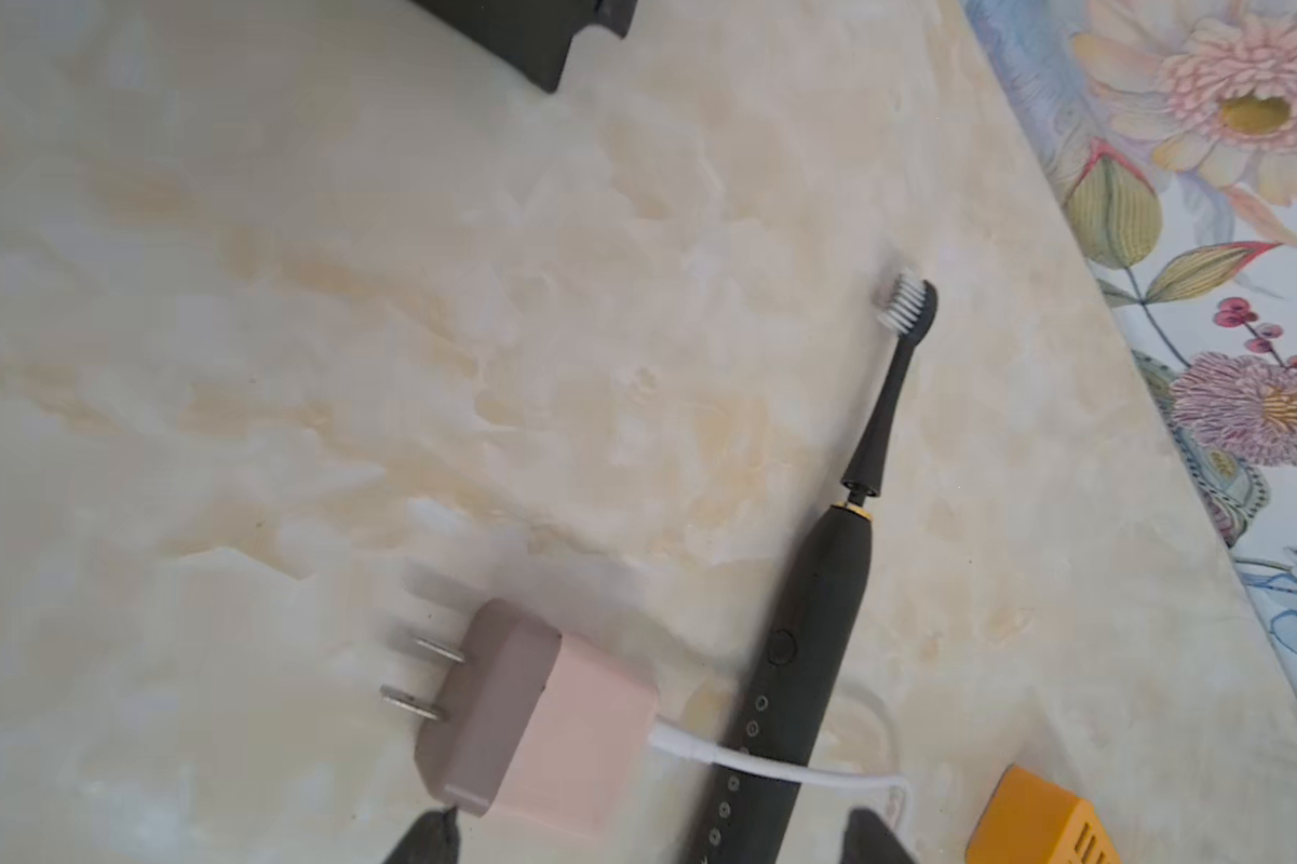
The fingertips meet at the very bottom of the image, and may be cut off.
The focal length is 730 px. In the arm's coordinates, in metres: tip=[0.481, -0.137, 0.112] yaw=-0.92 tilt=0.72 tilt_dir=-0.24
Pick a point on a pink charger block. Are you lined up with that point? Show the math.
Pink charger block: at (536, 745)
Going straight down, the gripper lands at: (420, 651)
Offset right in the image ≈ 0.017 m
Offset up in the image ≈ -0.017 m
Image right, in the arm's axes = (cos(yaw), sin(yaw)) = (cos(-0.92), sin(-0.92)) = (0.606, -0.796)
Image up, in the arm's axes = (-sin(yaw), cos(yaw)) = (0.796, 0.606)
Move = offset right × image right + offset up × image up = 0.017 × (0.606, -0.796) + (-0.017) × (0.796, 0.606) = (-0.003, -0.024) m
Target = tip + move = (0.481, -0.137) + (-0.003, -0.024) = (0.478, -0.161) m
Distance to move = √((-0.003)² + (-0.024)²) = 0.024 m
Lined up (within 0.02 m)? 0.024 ≥ 0.02, so no
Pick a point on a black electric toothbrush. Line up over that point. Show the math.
Black electric toothbrush: at (744, 813)
Going straight down, the gripper lands at: (420, 651)
Offset right in the image ≈ 0.088 m
Offset up in the image ≈ -0.056 m
Image right, in the arm's axes = (cos(yaw), sin(yaw)) = (cos(-0.92), sin(-0.92)) = (0.606, -0.796)
Image up, in the arm's axes = (-sin(yaw), cos(yaw)) = (0.796, 0.606)
Move = offset right × image right + offset up × image up = 0.088 × (0.606, -0.796) + (-0.056) × (0.796, 0.606) = (0.009, -0.104) m
Target = tip + move = (0.481, -0.137) + (0.009, -0.104) = (0.490, -0.241) m
Distance to move = √(0.009² + (-0.104)²) = 0.104 m
Lined up already (within 0.02 m)? 0.104 ≥ 0.02, so no
